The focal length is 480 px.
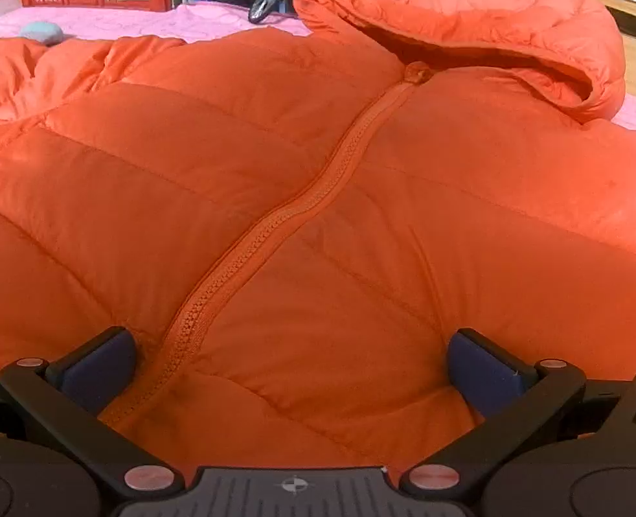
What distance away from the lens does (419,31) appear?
0.923ft

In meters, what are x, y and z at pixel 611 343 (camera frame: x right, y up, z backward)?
(0.092, -0.028, -0.131)

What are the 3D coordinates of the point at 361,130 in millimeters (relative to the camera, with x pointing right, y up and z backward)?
(21, 60, -223)

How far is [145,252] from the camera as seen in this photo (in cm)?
16.4

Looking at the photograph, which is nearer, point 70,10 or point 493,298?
point 493,298

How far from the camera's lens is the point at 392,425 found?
0.416 ft

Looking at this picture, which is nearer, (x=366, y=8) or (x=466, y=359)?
(x=466, y=359)

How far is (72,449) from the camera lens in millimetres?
61

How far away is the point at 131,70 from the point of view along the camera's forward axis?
27.2cm

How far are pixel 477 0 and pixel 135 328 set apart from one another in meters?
0.306

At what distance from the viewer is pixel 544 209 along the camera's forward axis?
175 mm

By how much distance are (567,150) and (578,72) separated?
0.064 metres

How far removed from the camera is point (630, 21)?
0.980 ft

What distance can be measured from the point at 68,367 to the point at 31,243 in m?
0.094

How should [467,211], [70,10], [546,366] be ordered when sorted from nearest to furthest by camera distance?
[546,366]
[467,211]
[70,10]

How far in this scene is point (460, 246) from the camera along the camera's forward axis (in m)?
0.166

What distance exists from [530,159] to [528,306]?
0.081 metres

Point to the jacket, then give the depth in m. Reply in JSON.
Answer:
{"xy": [283, 177], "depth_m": 0.198}
